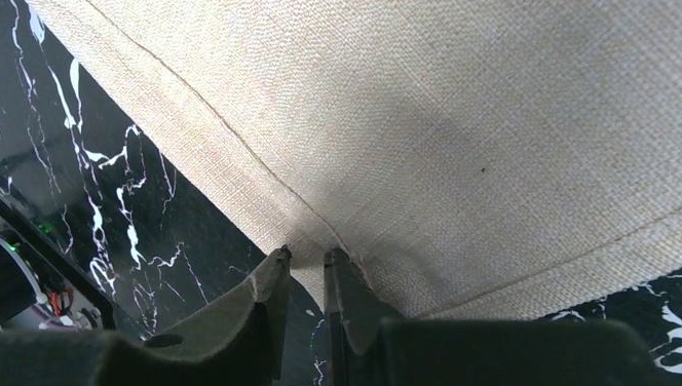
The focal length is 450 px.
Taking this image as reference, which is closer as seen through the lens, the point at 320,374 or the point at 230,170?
the point at 230,170

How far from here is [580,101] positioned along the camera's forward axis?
0.286 ft

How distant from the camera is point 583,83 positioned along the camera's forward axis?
0.281ft

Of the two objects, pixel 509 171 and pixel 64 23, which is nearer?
pixel 509 171

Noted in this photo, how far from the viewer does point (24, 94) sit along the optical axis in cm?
23.6

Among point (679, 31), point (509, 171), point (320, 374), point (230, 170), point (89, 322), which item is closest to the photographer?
point (679, 31)

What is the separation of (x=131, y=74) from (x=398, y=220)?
0.108 m

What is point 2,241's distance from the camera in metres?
0.340

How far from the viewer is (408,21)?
0.098m

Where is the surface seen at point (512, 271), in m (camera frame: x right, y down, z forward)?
(0.042, 0.019, 0.111)

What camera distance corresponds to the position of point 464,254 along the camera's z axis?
0.116 m

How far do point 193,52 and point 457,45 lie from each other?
0.084m

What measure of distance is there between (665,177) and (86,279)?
0.357m

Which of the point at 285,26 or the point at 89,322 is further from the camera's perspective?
the point at 89,322

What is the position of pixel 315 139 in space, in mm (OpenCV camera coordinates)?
(-7, -15, 126)

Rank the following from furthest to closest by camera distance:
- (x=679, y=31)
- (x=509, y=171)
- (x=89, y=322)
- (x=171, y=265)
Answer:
(x=89, y=322), (x=171, y=265), (x=509, y=171), (x=679, y=31)

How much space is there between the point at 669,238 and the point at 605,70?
0.117 feet

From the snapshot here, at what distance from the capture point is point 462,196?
0.359ft

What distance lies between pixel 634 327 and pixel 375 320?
2.68 inches

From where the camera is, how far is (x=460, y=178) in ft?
0.354

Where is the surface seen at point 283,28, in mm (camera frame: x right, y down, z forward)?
(-15, -43, 116)

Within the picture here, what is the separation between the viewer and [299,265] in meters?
0.153
